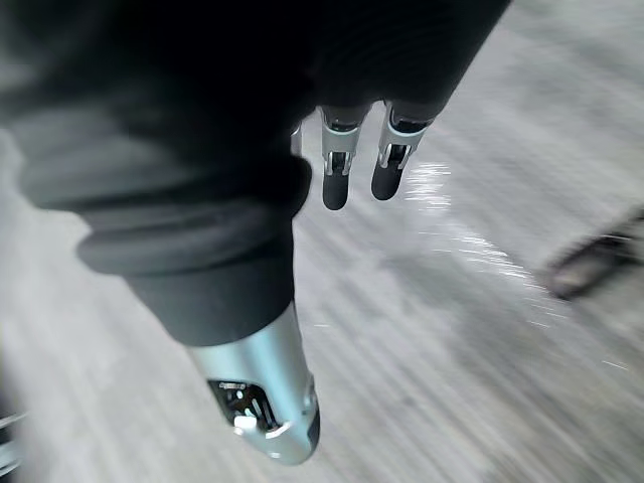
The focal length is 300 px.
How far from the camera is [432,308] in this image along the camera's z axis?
53.2 cm

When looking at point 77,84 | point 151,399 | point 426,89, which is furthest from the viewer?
point 151,399

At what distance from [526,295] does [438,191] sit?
8.85 inches

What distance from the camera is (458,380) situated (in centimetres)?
51.1

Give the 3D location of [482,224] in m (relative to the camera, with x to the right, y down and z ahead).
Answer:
(0.296, -0.051, 0.527)

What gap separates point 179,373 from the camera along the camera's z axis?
884 millimetres

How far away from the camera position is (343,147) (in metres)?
0.136

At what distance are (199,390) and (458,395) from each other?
0.659 metres

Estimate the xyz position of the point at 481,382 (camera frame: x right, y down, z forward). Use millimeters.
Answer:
(277, 210, 497)

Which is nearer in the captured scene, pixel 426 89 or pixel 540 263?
pixel 426 89

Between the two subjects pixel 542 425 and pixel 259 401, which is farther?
pixel 542 425

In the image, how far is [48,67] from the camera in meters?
0.039

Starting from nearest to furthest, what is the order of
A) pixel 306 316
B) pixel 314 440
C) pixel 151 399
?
pixel 314 440
pixel 306 316
pixel 151 399

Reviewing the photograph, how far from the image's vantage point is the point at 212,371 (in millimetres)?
70

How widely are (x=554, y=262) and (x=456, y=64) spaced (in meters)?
0.569

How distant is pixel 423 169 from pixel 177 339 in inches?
23.48

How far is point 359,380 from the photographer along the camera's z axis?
59.1cm

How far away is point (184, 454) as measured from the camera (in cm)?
89.1

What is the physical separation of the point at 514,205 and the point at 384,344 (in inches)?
13.13

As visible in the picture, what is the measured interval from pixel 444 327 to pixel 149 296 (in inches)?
21.40

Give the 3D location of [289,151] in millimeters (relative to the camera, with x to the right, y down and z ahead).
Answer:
(-4, -19, 56)

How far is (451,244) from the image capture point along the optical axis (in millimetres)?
530

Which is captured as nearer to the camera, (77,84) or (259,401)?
(77,84)
